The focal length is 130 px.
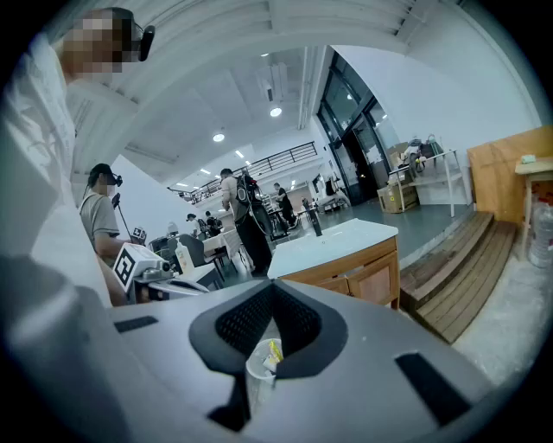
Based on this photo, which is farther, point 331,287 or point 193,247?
point 193,247

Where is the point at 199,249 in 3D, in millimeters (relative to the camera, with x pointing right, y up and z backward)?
(-854, -332, -1339)

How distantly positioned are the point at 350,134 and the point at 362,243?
15.768 feet

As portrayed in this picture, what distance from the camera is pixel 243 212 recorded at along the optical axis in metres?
1.709

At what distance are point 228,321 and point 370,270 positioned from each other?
0.639 meters

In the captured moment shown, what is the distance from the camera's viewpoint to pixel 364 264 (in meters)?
0.487

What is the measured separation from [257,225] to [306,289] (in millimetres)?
1690

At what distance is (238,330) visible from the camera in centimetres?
6.6

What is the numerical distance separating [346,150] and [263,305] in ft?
17.180

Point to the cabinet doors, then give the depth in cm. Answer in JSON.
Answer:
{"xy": [373, 276], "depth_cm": 48.9}

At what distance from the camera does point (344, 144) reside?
3.975 m

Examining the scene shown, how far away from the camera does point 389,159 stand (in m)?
2.510

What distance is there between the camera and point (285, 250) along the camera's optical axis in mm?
786

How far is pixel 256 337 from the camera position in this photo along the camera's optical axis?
7.7 centimetres

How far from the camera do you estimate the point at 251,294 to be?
83 millimetres

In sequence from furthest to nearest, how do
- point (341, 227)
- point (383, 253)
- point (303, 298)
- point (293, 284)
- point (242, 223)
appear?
1. point (242, 223)
2. point (341, 227)
3. point (383, 253)
4. point (293, 284)
5. point (303, 298)

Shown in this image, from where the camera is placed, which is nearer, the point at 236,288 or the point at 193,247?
the point at 236,288

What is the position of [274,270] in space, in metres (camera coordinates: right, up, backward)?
(-0.003, -0.225, -0.566)
